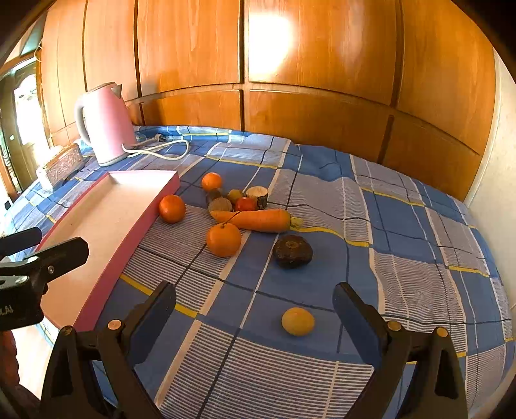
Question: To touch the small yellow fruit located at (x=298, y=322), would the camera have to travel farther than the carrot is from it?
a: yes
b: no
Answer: b: no

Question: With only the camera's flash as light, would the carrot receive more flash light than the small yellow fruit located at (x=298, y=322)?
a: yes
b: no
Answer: b: no

